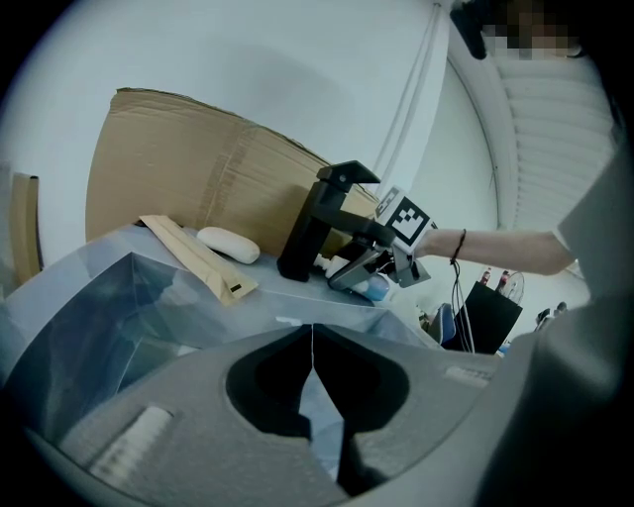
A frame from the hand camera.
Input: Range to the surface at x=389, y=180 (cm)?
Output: Estimated at 32.3 centimeters.
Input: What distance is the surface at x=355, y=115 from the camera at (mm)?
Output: Close to 260 millimeters.
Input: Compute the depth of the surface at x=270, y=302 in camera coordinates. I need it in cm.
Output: I'd estimate 17.2 centimeters.
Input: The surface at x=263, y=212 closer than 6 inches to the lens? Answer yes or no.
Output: No
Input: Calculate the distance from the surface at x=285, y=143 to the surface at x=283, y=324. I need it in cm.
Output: approx 28.1 centimeters
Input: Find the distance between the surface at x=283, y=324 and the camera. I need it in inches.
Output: I'd estimate 7.5 inches.
